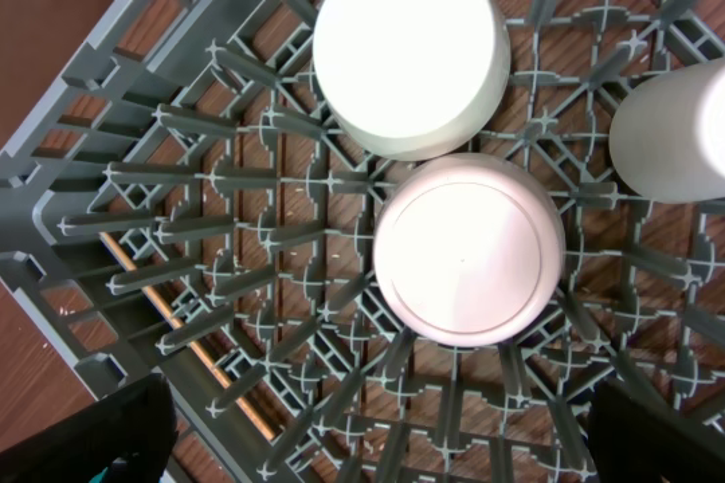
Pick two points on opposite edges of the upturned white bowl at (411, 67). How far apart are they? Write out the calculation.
Real size: about 10.7 cm
Opposite edges: (317, 80), (506, 80)
Apparent size = 506 - 317 = 189 px
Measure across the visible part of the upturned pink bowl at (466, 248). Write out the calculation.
Real size: about 9.9 cm
Opposite edges: (384, 208), (552, 292)
Apparent size = sqrt((552 - 384)^2 + (292 - 208)^2) = 188 px
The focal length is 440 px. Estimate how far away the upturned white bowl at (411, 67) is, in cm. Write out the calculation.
Depth = focal length * real size / apparent size = 440 * 10.7 / 189 = 24.9 cm
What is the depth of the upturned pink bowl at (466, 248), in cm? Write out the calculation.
Depth = focal length * real size / apparent size = 440 * 9.9 / 188 = 23.2 cm
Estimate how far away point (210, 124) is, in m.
0.315
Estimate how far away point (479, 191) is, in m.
0.225
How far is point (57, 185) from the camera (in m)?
0.332
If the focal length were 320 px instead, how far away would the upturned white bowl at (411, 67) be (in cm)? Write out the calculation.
Depth = focal length * real size / apparent size = 320 * 10.7 / 189 = 18.1 cm
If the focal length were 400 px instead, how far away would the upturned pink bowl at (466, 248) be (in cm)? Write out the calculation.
Depth = focal length * real size / apparent size = 400 * 9.9 / 188 = 21.1 cm
